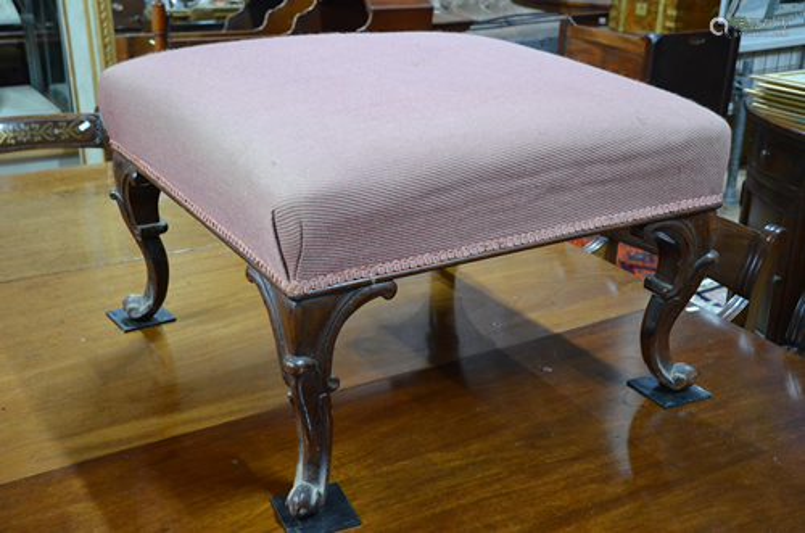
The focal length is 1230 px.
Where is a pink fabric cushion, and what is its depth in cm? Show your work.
Pixel: (403, 148)
Edges: (113, 139), (722, 158)
Size in pixels = √((722 - 113)² + (158 - 139)²) = 609 px
Physical size ≈ 69.6 cm
Depth = focal length × physical size / size in pixels = 1230 × 69.6 / 609 = 140.6 cm
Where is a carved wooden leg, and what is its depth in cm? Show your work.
Pixel: (311, 374)
Edges: (308, 516), (317, 297)
Size in pixels = √((317 - 308)² + (516 - 297)²) = 219 px
Physical size ≈ 23.8 cm
Depth = focal length × physical size / size in pixels = 1230 × 23.8 / 219 = 133.7 cm
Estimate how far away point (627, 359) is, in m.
1.810
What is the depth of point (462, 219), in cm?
135.8
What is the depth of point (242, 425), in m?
1.619
